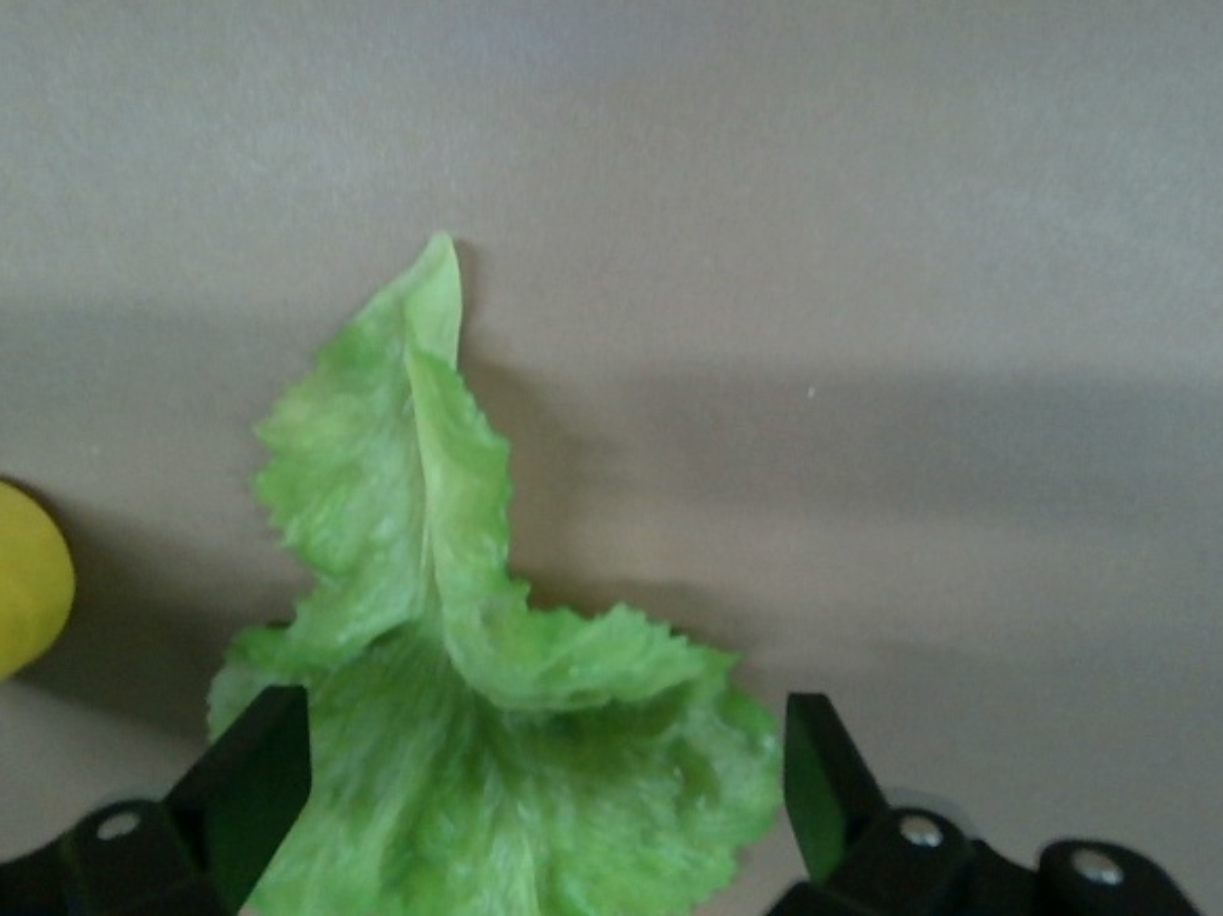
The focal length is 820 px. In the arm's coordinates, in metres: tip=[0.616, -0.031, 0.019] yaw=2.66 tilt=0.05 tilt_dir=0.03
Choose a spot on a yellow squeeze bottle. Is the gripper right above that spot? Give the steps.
Yellow squeeze bottle: pixel (1, 569)
Where the gripper would land: (553, 710)
Offset right in the picture ~ -0.111 m
Offset up in the picture ~ 0.029 m
Picture right, in the arm's axes = (cos(yaw), sin(yaw)) = (cos(2.66), sin(2.66)) = (-0.886, 0.463)
Picture up, in the arm's axes = (-sin(yaw), cos(yaw)) = (-0.463, -0.886)
Move = offset right * picture right + offset up * picture up = -0.111 * (-0.886, 0.463) + 0.029 * (-0.463, -0.886) = (0.085, -0.077) m
Goal = tip + move = (0.616, -0.031) + (0.085, -0.077) = (0.701, -0.108) m
Length of the move = sqrt(0.085**2 + (-0.077)**2) = 0.115 m
Lined up (within 0.02 m)? 0.115 >= 0.02, so no
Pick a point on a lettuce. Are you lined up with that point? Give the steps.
Lettuce: pixel (520, 759)
Where the gripper would land: (553, 710)
Offset right in the picture ~ -0.009 m
Offset up in the picture ~ -0.020 m
Picture right, in the arm's axes = (cos(yaw), sin(yaw)) = (cos(2.66), sin(2.66)) = (-0.886, 0.463)
Picture up, in the arm's axes = (-sin(yaw), cos(yaw)) = (-0.463, -0.886)
Move = offset right * picture right + offset up * picture up = -0.009 * (-0.886, 0.463) + (-0.020) * (-0.463, -0.886) = (0.017, 0.014) m
Goal = tip + move = (0.616, -0.031) + (0.017, 0.014) = (0.633, -0.017) m
Length of the move = sqrt(0.017**2 + 0.014**2) = 0.022 m
Lined up (within 0.02 m)? 0.022 >= 0.02, so no
